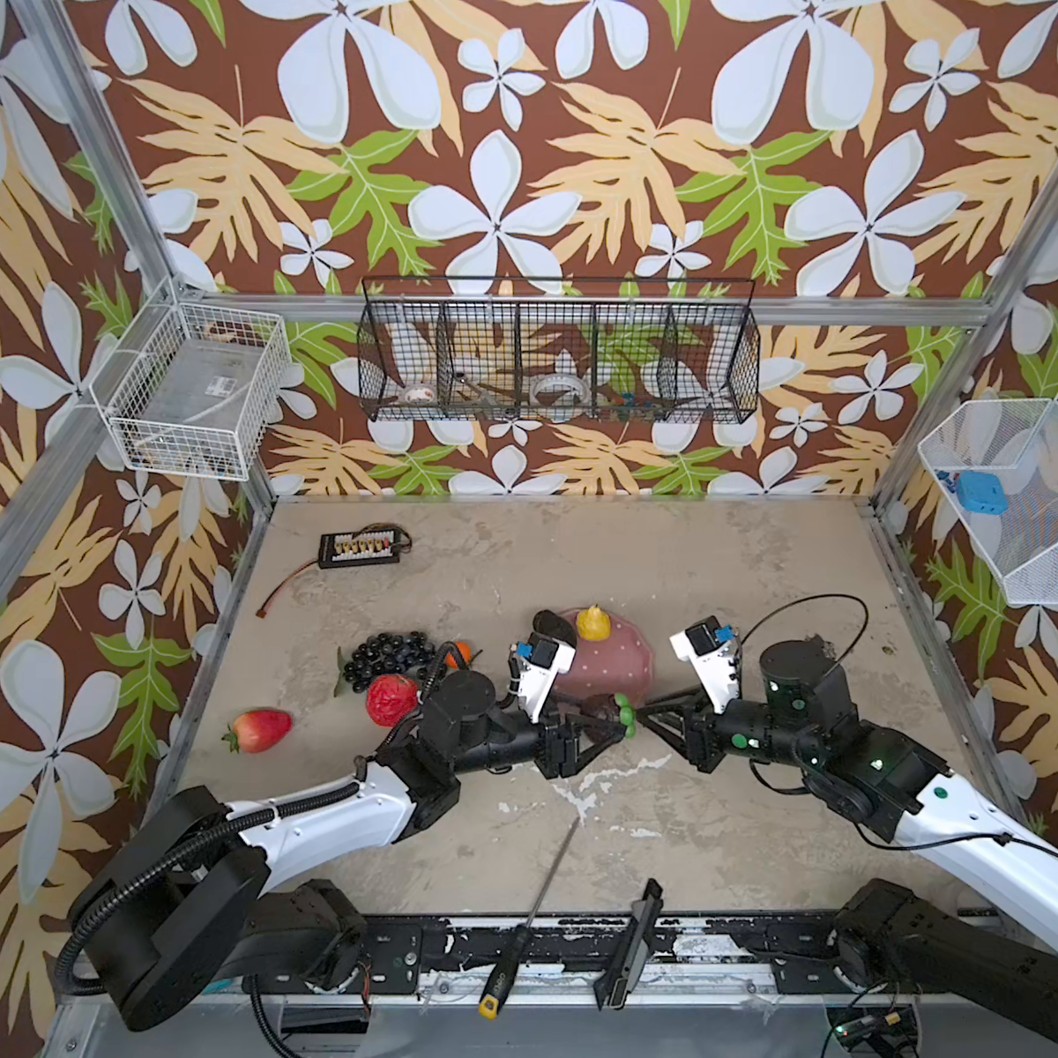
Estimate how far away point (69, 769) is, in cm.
73.7
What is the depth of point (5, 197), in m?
0.657
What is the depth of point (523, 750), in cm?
69.4
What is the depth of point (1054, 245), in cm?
85.7
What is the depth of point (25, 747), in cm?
67.4
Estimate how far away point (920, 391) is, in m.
1.082
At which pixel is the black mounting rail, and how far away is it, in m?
(684, 954), 0.765 m
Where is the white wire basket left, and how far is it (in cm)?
(190, 389), 86.3 cm
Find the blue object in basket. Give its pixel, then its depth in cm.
(981, 493), 87.5 cm
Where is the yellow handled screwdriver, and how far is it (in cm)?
(502, 979), 72.3 cm
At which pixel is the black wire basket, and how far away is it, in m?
(444, 350), 0.984 m
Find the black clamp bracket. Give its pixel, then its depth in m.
(611, 991), 0.716 m
